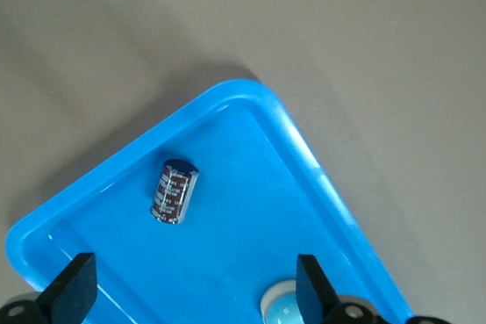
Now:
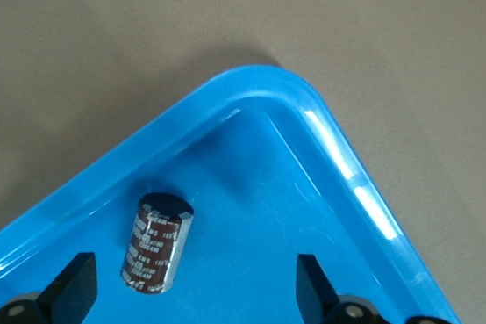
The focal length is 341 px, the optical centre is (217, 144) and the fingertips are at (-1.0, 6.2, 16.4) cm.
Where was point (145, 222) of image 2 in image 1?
[168, 176]
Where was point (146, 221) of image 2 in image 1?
[169, 176]
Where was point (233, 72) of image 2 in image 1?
[225, 83]
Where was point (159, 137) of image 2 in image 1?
[178, 123]
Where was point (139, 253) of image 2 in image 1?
[164, 196]
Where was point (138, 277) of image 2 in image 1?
[163, 212]
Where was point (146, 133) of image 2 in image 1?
[170, 121]
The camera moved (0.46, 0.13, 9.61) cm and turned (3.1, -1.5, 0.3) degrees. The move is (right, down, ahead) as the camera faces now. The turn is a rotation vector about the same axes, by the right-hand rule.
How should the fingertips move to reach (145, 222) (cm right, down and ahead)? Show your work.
In image 1: (168, 176)
Lens distortion: small
With the camera's turn undone = (168, 176) rotated by (-3.1, 1.5, -0.3) degrees = (177, 195)
Disparity in x = 177 - 145 = 32 px
Pixels from centre = 177 - 217 = -40 px
Depth = (focal length × move right - pixels from centre × move ahead) / disparity = (341 × 0.46 - (-40) × 9.61) / 32 = (156.86 - (-384.4)) / 32 = 541.26 / 32 = 16.9 cm
Right of the camera = (x - centre x) × depth / focal length = (145 - 217) × 16.9 / 341 = -3.6 cm
Down from the camera = (y - centre y) × depth / focal length = (222 - 144) × 16.9 / 341 = 3.9 cm
From the fingertips = (right, down, depth) - fingertips = (-3.6, 3.9, 16.9) - (-1.0, 6.2, 16.4) = (-2.6, -2.3, 0.5) cm
Between the fingers? no
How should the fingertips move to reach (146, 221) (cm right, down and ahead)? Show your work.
In image 1: (169, 176)
Lens distortion: small
With the camera's turn undone = (169, 176) rotated by (-3.1, 1.5, -0.3) degrees = (178, 195)
Disparity in x = 178 - 146 = 32 px
Pixels from centre = 178 - 217 = -39 px
Depth = (focal length × move right - pixels from centre × move ahead) / disparity = (341 × 0.46 - (-39) × 9.61) / 32 = (156.86 - (-374.79)) / 32 = 531.65 / 32 = 16.6 cm
Right of the camera = (x - centre x) × depth / focal length = (146 - 217) × 16.6 / 341 = -3.5 cm
Down from the camera = (y - centre y) × depth / focal length = (221 - 144) × 16.6 / 341 = 3.7 cm
From the fingertips = (right, down, depth) - fingertips = (-3.5, 3.7, 16.6) - (-1.0, 6.2, 16.4) = (-2.5, -2.5, 0.2) cm
Between the fingers? no
